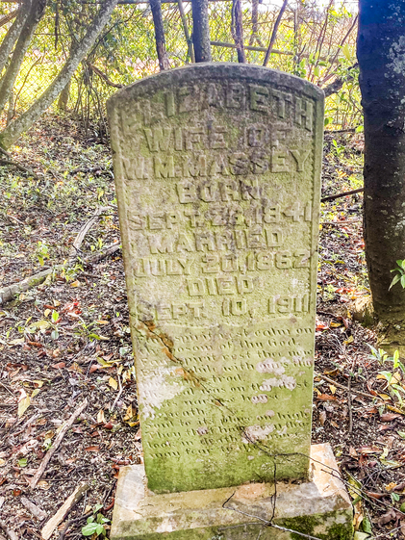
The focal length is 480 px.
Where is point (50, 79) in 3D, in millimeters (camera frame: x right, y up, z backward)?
(-3339, 4193, -10390)

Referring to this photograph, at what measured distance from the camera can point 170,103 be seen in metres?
1.79

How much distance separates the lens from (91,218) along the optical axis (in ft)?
19.9

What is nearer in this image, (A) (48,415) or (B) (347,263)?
(A) (48,415)

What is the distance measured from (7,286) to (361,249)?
3.56 m

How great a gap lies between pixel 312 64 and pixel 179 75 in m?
3.42

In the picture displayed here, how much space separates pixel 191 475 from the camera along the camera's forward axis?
2.39 m

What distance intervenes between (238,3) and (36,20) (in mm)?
3064

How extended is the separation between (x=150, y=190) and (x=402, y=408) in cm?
214

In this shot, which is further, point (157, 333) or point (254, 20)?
point (254, 20)

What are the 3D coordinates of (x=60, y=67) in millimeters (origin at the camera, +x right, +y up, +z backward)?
(-3048, 4333, -10105)

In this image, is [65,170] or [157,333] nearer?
[157,333]

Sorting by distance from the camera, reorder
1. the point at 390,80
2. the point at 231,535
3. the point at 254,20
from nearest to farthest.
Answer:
the point at 231,535, the point at 390,80, the point at 254,20

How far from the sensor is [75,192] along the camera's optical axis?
696 centimetres

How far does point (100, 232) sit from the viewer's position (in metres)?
5.78

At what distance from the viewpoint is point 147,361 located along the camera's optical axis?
2176 millimetres

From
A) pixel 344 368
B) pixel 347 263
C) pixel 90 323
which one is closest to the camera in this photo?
pixel 344 368

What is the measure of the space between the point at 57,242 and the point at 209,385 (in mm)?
3781

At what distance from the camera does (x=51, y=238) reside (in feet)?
18.5

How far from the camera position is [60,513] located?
2.52 metres

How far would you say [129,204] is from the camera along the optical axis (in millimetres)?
1910

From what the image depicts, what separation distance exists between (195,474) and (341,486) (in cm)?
70

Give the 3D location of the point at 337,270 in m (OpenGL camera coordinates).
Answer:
(1.33, 0.00, -4.65)
